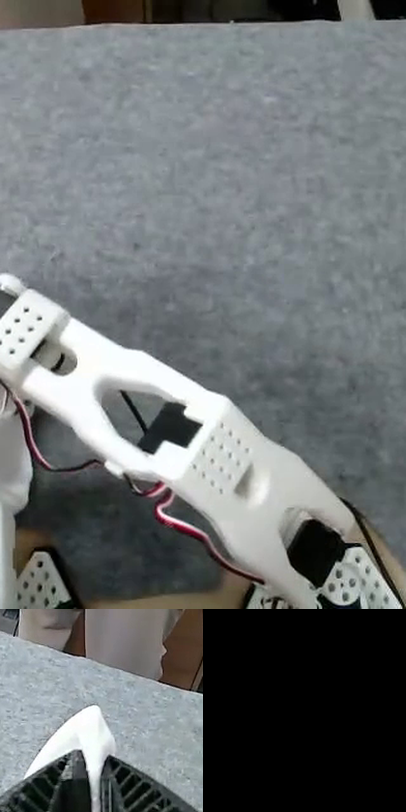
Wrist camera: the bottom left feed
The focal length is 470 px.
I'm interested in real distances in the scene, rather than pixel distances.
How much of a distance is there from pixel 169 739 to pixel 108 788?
1.291ft

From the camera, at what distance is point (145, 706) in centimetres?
54.2

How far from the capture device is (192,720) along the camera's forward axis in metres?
0.536

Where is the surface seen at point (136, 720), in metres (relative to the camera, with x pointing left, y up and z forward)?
(-0.039, -0.011, 0.524)

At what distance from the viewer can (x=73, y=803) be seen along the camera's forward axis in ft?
0.413

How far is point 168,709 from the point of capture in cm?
54.3

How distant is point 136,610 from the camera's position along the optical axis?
820 millimetres

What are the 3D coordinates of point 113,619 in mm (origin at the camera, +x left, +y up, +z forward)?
(-22, 166, 850)

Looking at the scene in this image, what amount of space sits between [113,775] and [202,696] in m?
0.461

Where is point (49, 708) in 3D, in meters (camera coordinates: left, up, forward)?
(0.058, 0.002, 0.519)

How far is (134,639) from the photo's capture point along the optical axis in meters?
0.861

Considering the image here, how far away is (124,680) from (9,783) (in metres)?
0.198

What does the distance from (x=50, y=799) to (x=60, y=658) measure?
1.567ft

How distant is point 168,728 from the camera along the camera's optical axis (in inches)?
20.54

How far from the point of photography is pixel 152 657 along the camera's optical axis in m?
0.891

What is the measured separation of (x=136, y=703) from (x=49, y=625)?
1.410 ft

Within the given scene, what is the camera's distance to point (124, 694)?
551mm

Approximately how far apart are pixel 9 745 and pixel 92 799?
354mm
